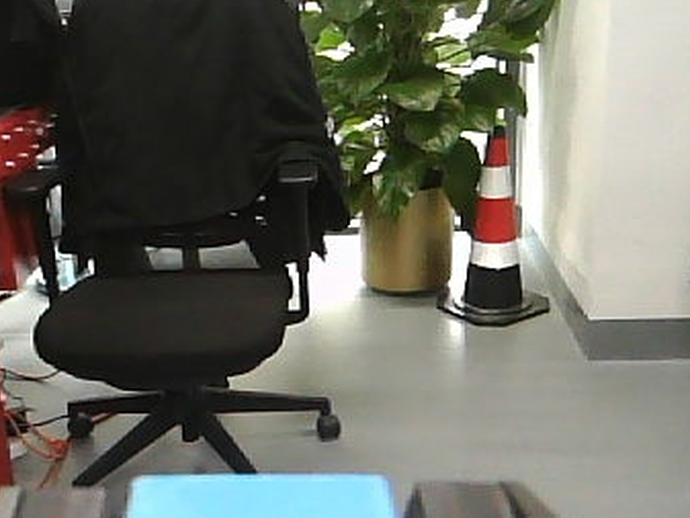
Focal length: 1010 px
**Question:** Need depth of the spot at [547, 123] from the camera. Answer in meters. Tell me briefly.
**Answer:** The camera is separated from the spot at [547, 123] by 2.897m.

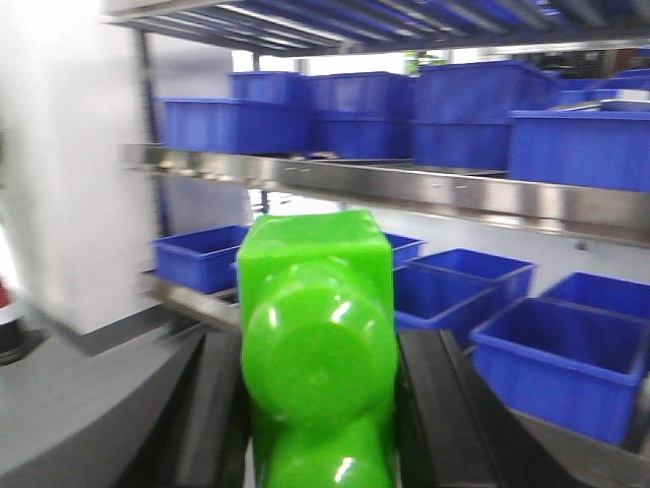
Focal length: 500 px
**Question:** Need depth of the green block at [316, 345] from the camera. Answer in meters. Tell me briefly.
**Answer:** The camera is separated from the green block at [316, 345] by 0.091m.

